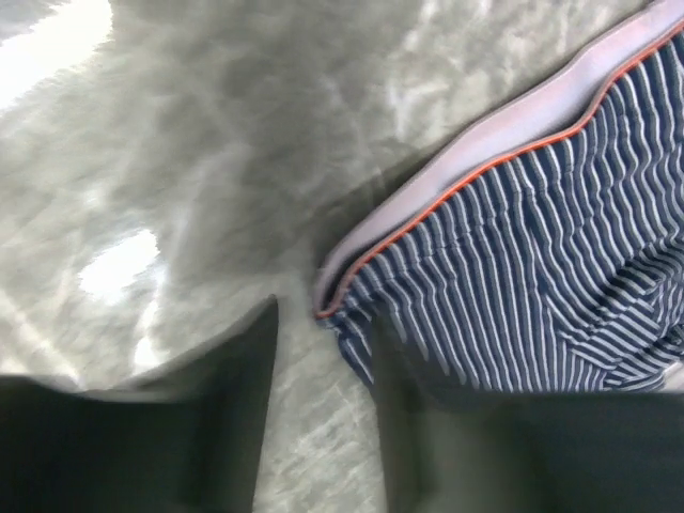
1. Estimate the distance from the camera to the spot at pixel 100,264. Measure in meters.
~0.140 metres
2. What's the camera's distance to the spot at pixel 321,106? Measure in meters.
~0.139 metres
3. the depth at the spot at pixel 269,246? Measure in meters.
~0.158 metres
